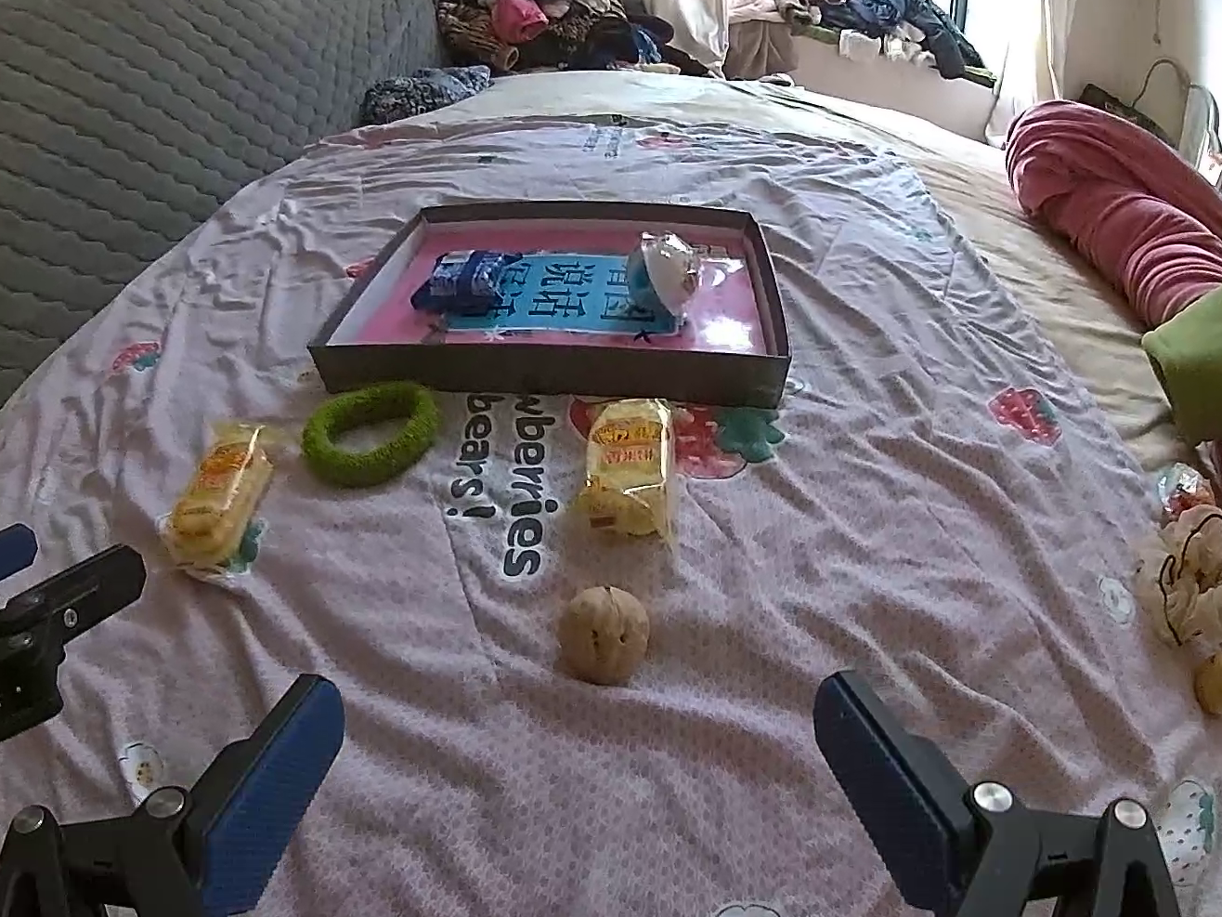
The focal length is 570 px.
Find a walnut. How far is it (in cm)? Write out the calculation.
Position in the image: (603, 635)
Edge pixels: (595, 684), (610, 586)
Apparent size = sqrt((610 - 595)^2 + (684 - 586)^2) = 99 px
Real size ≈ 3.7 cm
Depth = focal length * real size / apparent size = 570 * 3.7 / 99 = 21.3 cm
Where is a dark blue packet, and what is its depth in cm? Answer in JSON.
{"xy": [464, 277], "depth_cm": 38.4}
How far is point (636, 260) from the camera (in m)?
0.355
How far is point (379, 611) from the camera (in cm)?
23.1
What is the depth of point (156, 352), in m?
0.393
